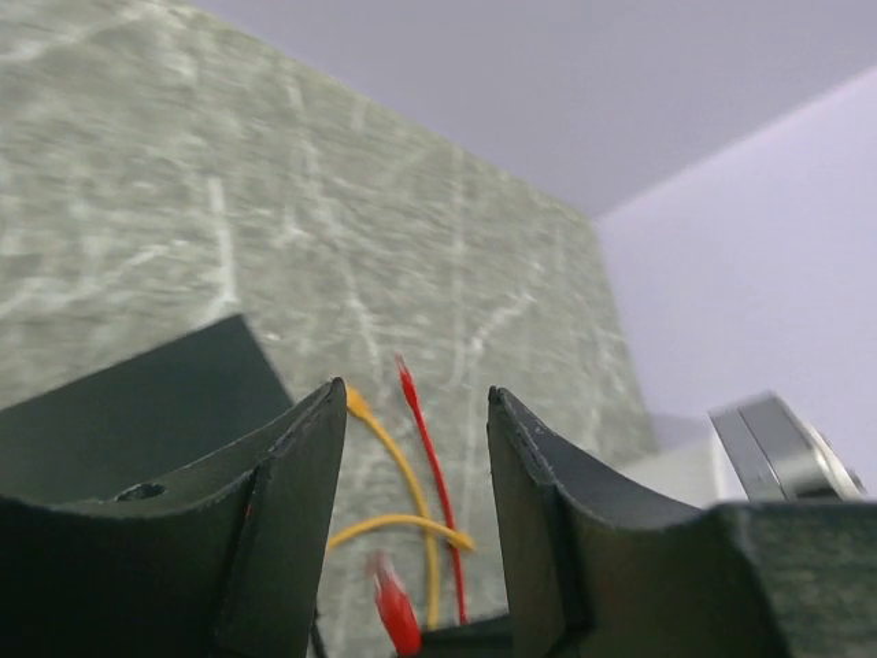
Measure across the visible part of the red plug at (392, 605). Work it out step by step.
Actual size ≈ 1.2 cm
Endpoints: (378, 611), (408, 599)
Size in the image = sqrt((408 - 378)^2 + (611 - 599)^2) = 32 px
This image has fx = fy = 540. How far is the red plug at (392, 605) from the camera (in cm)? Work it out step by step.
Distance from the camera = focal length * actual size / size in the image = 540 * 1.2 / 32 = 20.2 cm
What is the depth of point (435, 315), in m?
0.525
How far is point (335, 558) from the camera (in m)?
0.359
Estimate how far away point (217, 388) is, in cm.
31.7
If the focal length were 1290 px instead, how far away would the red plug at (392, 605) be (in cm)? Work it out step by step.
Distance from the camera = focal length * actual size / size in the image = 1290 * 1.2 / 32 = 48.4 cm
